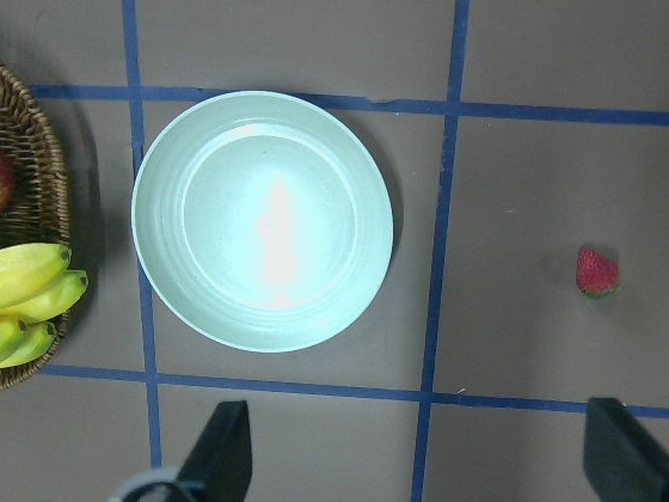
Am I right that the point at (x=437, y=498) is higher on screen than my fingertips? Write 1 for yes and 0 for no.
0.
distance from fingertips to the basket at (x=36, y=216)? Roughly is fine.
Close to 0.40 m.
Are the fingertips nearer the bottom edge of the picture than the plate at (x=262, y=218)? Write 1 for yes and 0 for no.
1.
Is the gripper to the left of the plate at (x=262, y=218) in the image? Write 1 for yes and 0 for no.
0
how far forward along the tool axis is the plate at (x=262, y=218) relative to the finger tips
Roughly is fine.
Around 0.28 m forward.
